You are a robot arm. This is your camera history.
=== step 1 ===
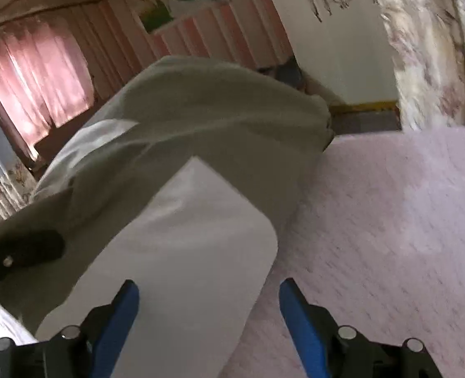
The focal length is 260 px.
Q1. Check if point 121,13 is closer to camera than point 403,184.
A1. No

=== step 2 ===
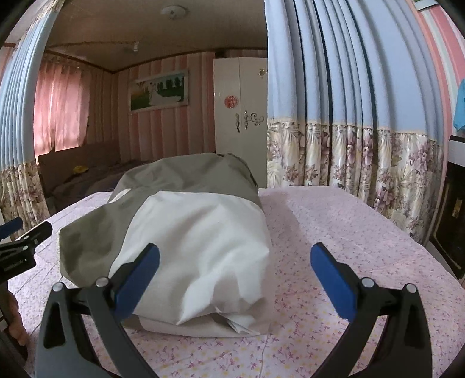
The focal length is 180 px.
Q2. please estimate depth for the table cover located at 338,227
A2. About 32.5cm

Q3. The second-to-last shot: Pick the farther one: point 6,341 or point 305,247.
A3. Point 305,247

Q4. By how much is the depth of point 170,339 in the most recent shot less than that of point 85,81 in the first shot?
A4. 242.0cm

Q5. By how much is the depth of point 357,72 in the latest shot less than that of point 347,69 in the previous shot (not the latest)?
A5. 157.1cm

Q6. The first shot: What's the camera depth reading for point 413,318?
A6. About 13.1cm

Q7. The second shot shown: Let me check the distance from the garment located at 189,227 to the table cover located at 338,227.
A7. About 30.1cm

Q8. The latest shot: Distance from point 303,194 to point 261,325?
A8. About 44.9cm

